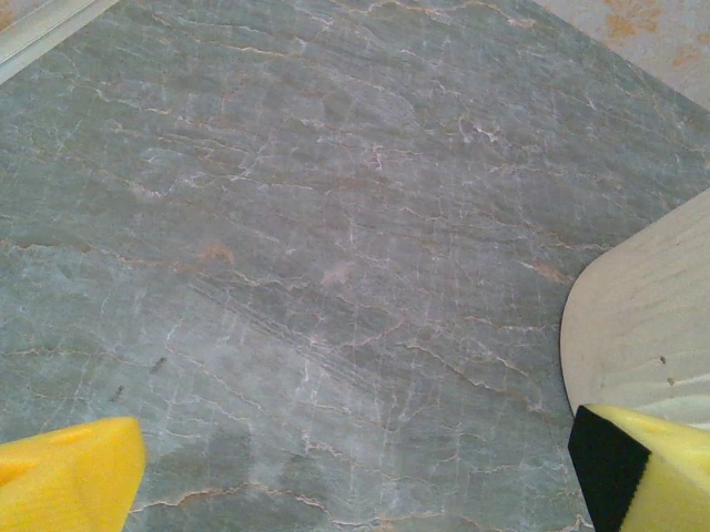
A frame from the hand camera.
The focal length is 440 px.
<question>Would you say the spot at column 632, row 316 or the spot at column 332, row 63 is farther from the camera?</question>
<answer>The spot at column 332, row 63</answer>
<question>What's the additional depth of the spot at column 324, row 140 compared with the spot at column 64, row 318?</question>
<answer>9.0cm</answer>
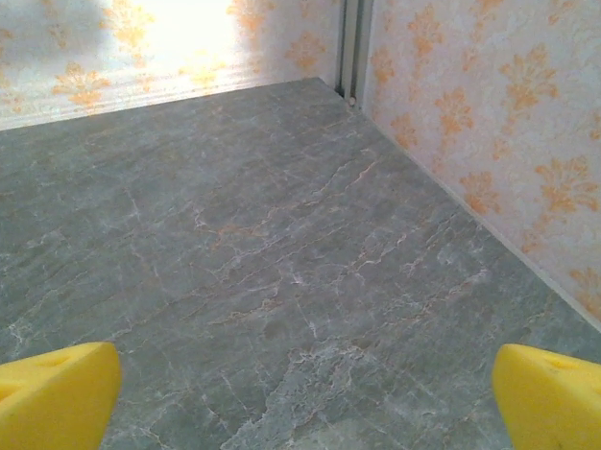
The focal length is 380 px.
<question>Would you say the spot at column 318, row 319 or the spot at column 360, row 227 is farther from the camera?</question>
<answer>The spot at column 360, row 227</answer>
